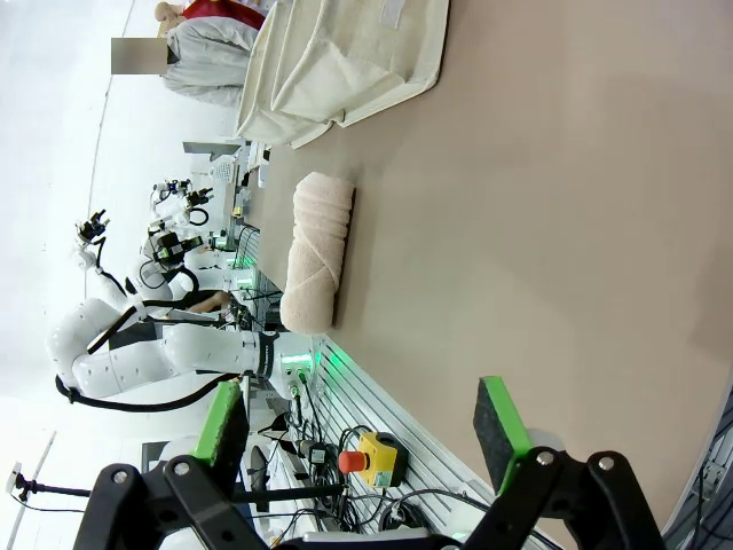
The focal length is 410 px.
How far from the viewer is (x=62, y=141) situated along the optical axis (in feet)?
13.37

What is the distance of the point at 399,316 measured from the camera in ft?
1.39

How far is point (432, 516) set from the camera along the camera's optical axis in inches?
22.21

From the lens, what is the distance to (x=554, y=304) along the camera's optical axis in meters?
0.24

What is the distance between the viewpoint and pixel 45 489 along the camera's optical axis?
0.51 m

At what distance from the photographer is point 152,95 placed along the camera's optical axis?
4.62m

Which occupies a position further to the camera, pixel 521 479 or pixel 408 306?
pixel 408 306

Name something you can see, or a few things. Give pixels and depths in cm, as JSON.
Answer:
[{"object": "baskets", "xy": [345, 59], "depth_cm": 34.7}, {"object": "pink towel", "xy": [315, 253], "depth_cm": 53.7}]

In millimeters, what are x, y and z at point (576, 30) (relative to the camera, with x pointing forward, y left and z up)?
(222, -143, 173)

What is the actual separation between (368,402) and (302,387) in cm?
34.0

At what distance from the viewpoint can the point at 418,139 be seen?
0.41m

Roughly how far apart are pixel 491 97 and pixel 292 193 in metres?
0.63

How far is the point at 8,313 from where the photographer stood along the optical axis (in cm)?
389.6

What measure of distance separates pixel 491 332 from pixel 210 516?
0.824 feet

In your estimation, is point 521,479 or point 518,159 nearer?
point 521,479

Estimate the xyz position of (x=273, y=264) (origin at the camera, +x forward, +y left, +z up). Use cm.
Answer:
(99.8, 23.1, 4.6)

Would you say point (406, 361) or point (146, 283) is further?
point (146, 283)

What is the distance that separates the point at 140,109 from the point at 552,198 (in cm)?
575.7
